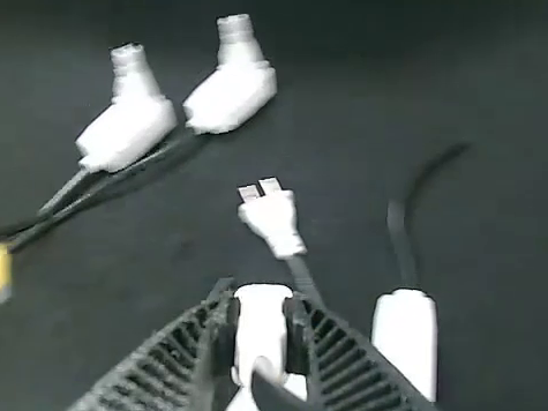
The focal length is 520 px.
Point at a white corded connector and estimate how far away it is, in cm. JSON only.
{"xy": [240, 86], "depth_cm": 32.7}
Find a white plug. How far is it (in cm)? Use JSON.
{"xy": [137, 119], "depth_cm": 31.8}
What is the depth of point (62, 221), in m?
0.298
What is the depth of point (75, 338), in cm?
25.5
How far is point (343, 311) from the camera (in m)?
0.246
